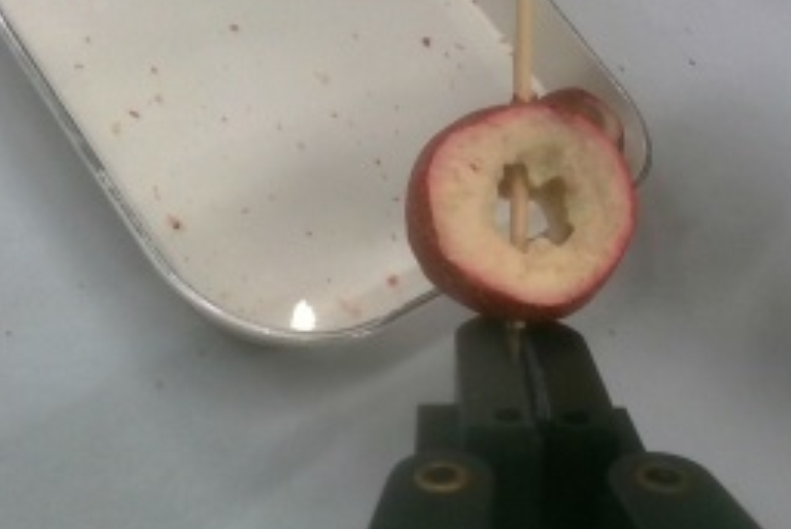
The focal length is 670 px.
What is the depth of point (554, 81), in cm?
21.3
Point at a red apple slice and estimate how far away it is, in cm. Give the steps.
Location: (526, 286)
Edge pixels: (406, 211), (634, 211)
Span in the image = 634 - 406 = 228 px
Physical span ~ 3.0 cm
Depth = focal length * physical span / span in the image = 670 * 3.0 / 228 = 8.8 cm
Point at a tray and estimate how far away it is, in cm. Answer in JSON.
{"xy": [248, 81], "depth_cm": 16.1}
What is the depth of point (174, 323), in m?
0.13
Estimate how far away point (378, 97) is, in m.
0.18
